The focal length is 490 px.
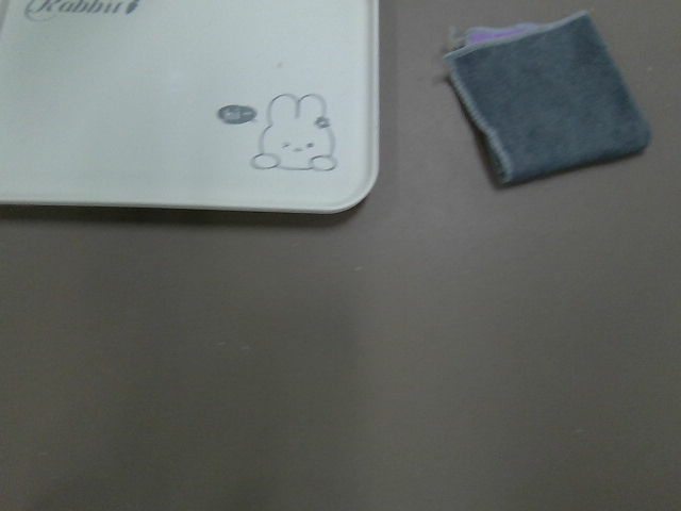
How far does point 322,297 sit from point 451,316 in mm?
87

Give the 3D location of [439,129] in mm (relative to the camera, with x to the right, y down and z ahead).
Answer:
(74, -94, 370)

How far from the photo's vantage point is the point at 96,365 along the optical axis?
308 mm

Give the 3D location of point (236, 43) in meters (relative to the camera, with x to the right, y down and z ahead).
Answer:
(-0.082, -0.165, 0.385)

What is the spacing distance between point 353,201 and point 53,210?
20.6 centimetres

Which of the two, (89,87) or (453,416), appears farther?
(89,87)

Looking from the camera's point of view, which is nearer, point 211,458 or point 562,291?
point 211,458

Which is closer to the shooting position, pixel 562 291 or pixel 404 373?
pixel 404 373

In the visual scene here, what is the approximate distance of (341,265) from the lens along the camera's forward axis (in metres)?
0.335

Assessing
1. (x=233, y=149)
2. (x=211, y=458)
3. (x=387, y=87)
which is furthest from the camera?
(x=387, y=87)

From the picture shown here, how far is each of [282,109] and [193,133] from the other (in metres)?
0.068

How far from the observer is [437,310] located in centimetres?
32.8

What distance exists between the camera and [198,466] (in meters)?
0.293

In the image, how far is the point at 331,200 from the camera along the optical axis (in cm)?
34.5

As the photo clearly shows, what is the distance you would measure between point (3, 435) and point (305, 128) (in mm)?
277

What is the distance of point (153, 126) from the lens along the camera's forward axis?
1.177ft

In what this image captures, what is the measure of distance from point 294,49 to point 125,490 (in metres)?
0.327

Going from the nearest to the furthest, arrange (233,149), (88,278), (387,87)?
(88,278) → (233,149) → (387,87)

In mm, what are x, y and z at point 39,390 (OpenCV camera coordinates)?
(-186, 84, 302)

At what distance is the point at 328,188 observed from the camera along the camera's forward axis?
349 millimetres

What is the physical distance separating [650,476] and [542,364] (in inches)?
3.59

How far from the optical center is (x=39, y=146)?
0.350 metres

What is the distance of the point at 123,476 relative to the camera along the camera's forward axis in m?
0.289
